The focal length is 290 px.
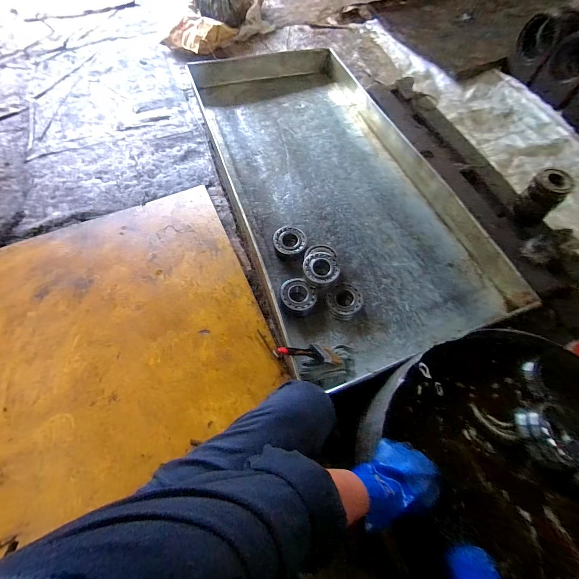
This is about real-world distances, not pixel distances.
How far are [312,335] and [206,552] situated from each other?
71.4 cm

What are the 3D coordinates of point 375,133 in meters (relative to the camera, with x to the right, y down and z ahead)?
(0.362, -0.653, 1.224)

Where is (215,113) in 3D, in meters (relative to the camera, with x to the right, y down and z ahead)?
(-0.317, -0.758, 1.254)

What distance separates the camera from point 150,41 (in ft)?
5.63

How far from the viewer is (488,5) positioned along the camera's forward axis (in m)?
1.93

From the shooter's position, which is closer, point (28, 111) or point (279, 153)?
point (279, 153)

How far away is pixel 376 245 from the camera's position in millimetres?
1007

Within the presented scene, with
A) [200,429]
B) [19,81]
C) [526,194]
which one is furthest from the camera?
[19,81]

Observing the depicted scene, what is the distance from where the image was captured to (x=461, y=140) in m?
1.20

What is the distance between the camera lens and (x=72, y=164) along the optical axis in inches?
52.11

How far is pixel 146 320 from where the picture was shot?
100.9 cm

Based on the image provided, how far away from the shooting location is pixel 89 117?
4.746 feet

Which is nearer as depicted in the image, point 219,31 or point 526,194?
point 526,194

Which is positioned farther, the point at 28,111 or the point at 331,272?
the point at 28,111

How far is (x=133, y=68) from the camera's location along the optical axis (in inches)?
63.44

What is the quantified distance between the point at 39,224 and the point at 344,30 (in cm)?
202.7

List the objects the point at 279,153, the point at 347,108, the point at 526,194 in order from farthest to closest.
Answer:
the point at 347,108 → the point at 279,153 → the point at 526,194

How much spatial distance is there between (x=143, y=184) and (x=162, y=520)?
1.38m

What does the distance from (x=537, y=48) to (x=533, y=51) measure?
1.5cm

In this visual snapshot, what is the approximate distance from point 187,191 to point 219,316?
61.5cm

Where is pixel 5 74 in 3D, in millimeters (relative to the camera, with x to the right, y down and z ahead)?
(-1515, -1151, 1558)

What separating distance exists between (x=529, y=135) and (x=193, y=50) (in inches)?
71.29

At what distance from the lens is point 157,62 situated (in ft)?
5.38
